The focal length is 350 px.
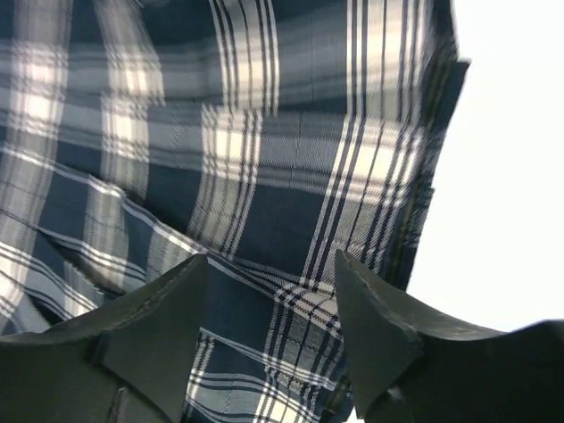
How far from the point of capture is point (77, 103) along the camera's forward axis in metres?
0.259

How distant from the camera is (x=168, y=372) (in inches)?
3.74

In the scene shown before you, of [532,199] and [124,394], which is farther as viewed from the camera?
[532,199]

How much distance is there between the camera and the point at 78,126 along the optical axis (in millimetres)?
261

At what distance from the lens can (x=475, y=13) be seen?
0.645 ft

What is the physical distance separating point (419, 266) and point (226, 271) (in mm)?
124

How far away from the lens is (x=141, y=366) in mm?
78

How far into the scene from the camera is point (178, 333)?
10.5 cm

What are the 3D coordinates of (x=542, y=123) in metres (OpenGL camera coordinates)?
(0.151, 0.051, -0.202)

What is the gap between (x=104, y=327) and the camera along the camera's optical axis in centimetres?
7.3

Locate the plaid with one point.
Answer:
[263, 132]

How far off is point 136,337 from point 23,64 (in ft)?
0.934

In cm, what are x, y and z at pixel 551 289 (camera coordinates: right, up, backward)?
(16.6, -4.8, -21.4)

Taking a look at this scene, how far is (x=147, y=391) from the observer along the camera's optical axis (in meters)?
0.081

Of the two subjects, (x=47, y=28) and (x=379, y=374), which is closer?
(x=379, y=374)

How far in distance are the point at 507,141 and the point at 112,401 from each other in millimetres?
231

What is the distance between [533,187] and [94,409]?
0.240m

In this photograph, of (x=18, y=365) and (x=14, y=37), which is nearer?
(x=18, y=365)
